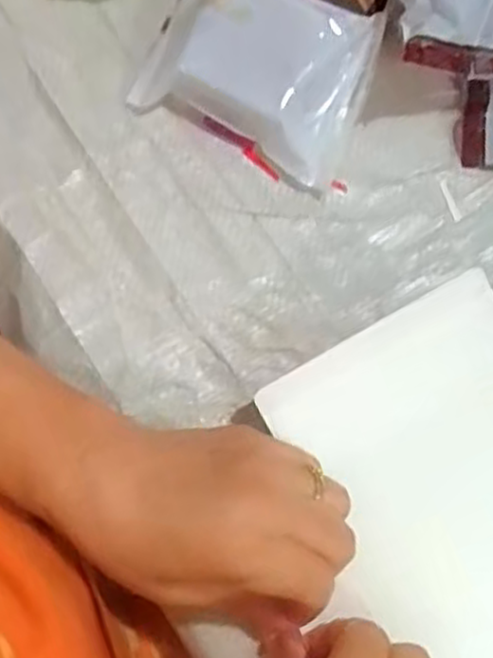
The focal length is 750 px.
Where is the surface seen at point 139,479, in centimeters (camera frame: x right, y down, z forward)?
(-4.5, 6.4, 31.6)

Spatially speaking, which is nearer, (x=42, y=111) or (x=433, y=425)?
(x=433, y=425)

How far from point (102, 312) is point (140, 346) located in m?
0.028

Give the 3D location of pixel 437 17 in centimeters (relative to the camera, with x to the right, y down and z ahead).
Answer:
(10.1, -16.2, 40.8)

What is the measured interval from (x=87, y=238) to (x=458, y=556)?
0.257 metres

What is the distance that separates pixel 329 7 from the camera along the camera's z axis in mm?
440

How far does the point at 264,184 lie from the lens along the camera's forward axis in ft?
1.435

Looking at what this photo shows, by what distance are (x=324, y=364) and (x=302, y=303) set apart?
0.198ft

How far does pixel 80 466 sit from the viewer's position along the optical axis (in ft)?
1.046

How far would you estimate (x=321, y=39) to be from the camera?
0.430 meters

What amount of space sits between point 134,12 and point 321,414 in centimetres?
26.8

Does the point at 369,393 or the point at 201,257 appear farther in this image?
the point at 201,257

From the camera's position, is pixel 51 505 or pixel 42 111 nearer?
pixel 51 505

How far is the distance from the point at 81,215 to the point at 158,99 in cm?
8.1

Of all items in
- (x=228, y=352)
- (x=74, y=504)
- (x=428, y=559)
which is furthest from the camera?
(x=228, y=352)

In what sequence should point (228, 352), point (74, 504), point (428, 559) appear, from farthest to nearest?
1. point (228, 352)
2. point (428, 559)
3. point (74, 504)

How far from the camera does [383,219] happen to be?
1.417ft

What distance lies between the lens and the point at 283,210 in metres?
0.433

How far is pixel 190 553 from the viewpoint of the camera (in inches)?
11.75

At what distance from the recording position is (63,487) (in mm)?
315

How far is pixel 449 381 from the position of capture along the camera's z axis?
366 mm

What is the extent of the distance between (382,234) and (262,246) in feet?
0.226

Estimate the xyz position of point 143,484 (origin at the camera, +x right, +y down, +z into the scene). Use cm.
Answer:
(-4.3, 6.6, 31.3)
